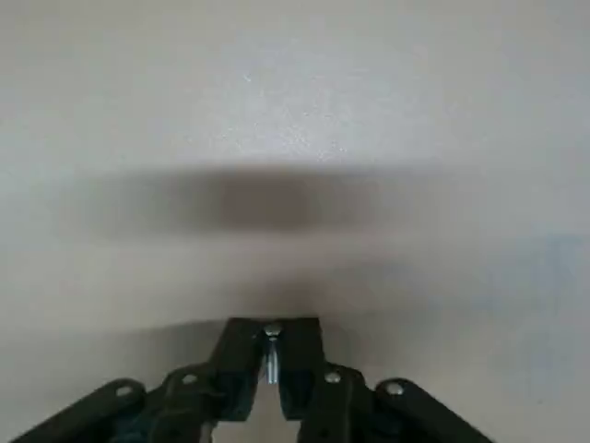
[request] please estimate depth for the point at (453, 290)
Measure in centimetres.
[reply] 17 centimetres
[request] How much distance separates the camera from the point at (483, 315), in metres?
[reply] 0.17 metres
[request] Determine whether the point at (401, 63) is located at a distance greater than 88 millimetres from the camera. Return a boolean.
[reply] true
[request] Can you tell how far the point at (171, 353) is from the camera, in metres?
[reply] 0.17 metres
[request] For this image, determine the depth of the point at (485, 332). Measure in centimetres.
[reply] 17 centimetres
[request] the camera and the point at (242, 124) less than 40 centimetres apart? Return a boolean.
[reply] true
